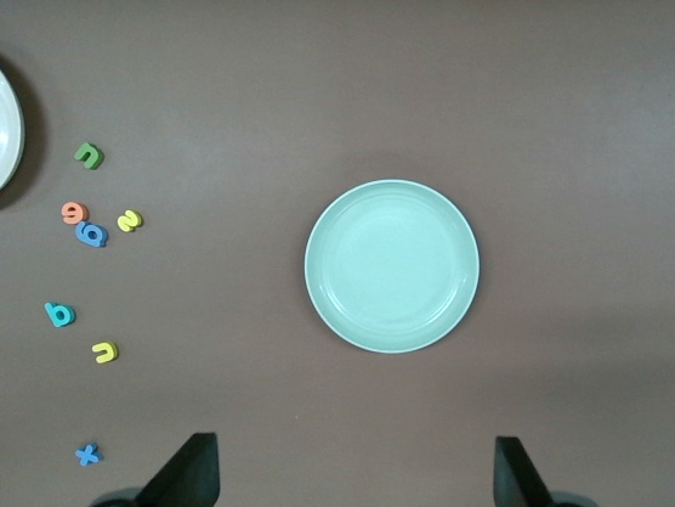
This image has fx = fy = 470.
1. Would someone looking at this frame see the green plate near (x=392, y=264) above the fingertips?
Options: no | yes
yes
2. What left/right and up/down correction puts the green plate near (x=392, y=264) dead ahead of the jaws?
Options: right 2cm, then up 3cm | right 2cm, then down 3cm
right 2cm, then up 3cm
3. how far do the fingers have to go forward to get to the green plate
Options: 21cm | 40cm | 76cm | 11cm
40cm
